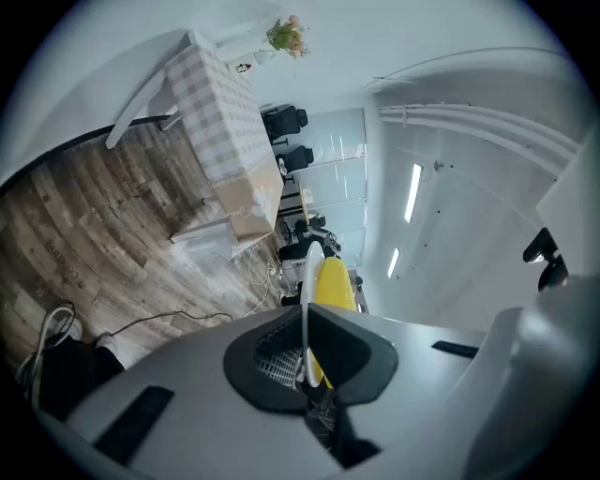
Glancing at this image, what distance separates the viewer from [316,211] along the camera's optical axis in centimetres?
383.8

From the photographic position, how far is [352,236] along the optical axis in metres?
4.507

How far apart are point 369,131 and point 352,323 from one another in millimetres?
3717

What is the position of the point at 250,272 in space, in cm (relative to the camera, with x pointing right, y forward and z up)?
(-66.9, 175.7, -45.3)

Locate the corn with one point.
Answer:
[335, 282]

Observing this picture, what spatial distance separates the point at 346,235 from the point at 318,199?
162.5cm

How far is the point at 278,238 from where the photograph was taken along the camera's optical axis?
10.647 ft

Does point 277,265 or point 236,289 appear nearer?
point 236,289

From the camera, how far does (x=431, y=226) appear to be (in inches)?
108.16

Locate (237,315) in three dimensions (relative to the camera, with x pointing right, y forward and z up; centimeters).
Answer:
(-68.0, 131.2, -82.3)

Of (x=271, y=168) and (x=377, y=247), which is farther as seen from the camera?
(x=377, y=247)

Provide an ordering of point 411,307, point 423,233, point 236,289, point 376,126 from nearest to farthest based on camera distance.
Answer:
1. point 236,289
2. point 376,126
3. point 423,233
4. point 411,307

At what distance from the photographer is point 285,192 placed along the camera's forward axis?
335.7 cm

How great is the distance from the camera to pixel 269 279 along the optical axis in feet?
7.461

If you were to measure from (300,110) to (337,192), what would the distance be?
2072mm

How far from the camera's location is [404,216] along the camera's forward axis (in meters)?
3.393

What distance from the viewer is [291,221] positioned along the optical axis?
12.483 ft

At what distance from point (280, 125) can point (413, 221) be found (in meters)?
3.819
